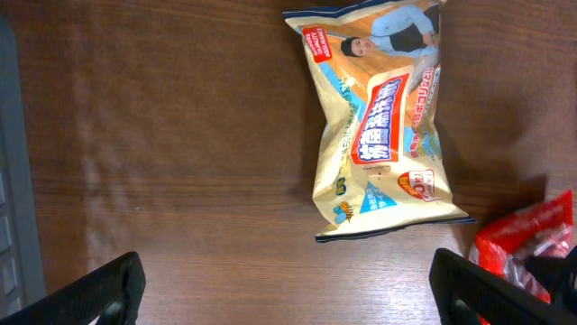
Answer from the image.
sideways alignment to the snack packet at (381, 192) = right: 8 centimetres
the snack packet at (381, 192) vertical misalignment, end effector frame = down: 6 centimetres
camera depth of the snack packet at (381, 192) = 25 centimetres
